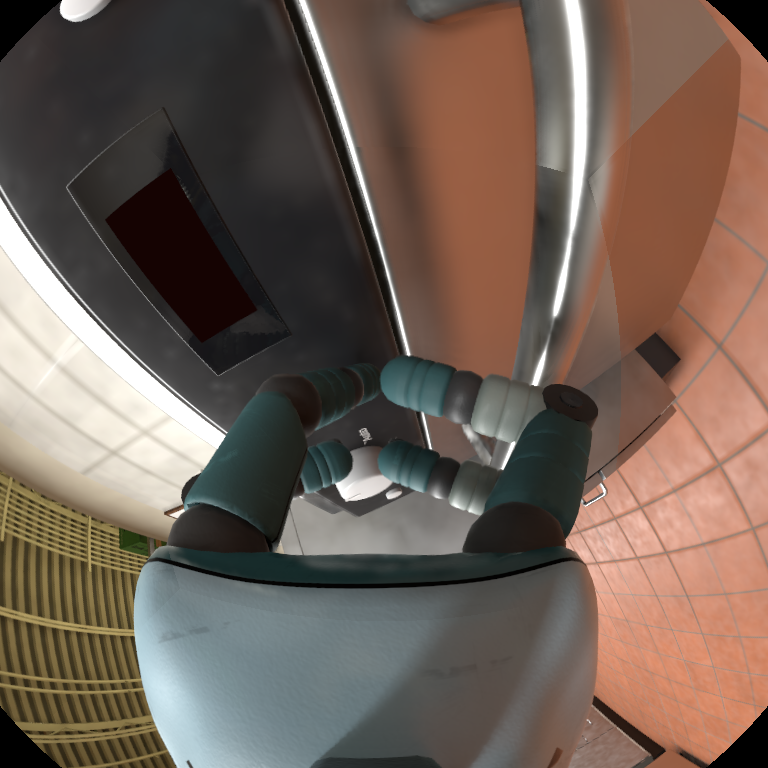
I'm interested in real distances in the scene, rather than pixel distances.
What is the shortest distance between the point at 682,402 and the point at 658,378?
0.153 metres

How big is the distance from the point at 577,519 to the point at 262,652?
1597mm

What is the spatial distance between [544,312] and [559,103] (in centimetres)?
5.5

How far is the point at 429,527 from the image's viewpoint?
39.9 centimetres

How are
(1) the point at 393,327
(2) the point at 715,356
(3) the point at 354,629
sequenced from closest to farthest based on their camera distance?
(3) the point at 354,629 < (1) the point at 393,327 < (2) the point at 715,356

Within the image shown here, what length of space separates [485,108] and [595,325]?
0.710 feet

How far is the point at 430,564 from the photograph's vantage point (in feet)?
0.118

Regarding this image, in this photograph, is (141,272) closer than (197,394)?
Yes

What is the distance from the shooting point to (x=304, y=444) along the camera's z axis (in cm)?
6.7

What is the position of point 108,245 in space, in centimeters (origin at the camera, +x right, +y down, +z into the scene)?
(-7.8, -3.9, 5.4)

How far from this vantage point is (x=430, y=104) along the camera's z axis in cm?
6.5

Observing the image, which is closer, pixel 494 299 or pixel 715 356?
pixel 494 299

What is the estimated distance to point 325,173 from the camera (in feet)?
0.230

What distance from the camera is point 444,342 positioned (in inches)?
6.04

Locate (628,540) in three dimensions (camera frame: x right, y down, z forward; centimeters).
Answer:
(92.2, 59.0, 76.6)

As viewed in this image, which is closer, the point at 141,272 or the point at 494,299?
the point at 141,272

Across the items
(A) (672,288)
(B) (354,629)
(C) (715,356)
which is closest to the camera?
(B) (354,629)

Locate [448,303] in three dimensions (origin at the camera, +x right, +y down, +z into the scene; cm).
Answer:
(3.0, -3.7, 13.4)

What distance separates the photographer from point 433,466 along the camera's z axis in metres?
0.104

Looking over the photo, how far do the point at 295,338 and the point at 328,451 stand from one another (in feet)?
0.144

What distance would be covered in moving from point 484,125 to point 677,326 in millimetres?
660

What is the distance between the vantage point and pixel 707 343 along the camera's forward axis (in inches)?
13.34

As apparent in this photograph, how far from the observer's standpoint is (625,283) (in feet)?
0.621
